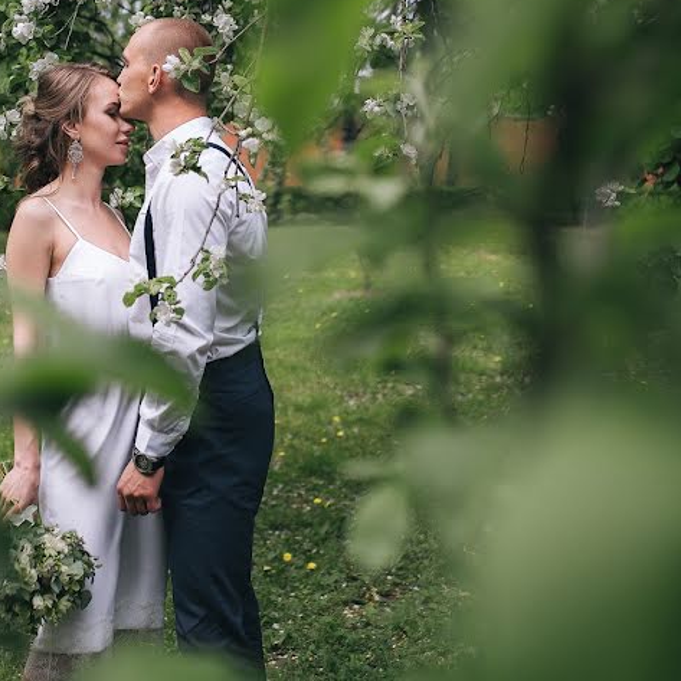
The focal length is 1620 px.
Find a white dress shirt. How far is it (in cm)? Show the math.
Position in the image: (179, 255)
Edges: (173, 448), (208, 117)
Span in the image = √((208 − 173)² + (448 − 117)²) = 333 px
Physical span ≈ 70.2 cm
Depth = focal length × physical span ÷ span in the image = 1620 × 70.2 ÷ 333 = 341.5 cm
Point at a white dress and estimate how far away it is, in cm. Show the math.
Position in the image: (108, 454)
Edges: (48, 199), (108, 644)
Span in the image = √((108 − 48)² + (644 − 199)²) = 449 px
Physical span ≈ 101.8 cm
Depth = focal length × physical span ÷ span in the image = 1620 × 101.8 ÷ 449 = 367.3 cm
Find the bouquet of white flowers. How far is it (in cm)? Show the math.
Position in the image: (36, 575)
Edges: (6, 621), (64, 531)
Span in the image = √((64 − 6)² + (621 − 531)²) = 107 px
Physical span ≈ 22.0 cm
Depth = focal length × physical span ÷ span in the image = 1620 × 22.0 ÷ 107 = 333.1 cm
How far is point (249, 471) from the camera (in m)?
3.641
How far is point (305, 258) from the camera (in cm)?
168.6
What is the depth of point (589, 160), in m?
1.581
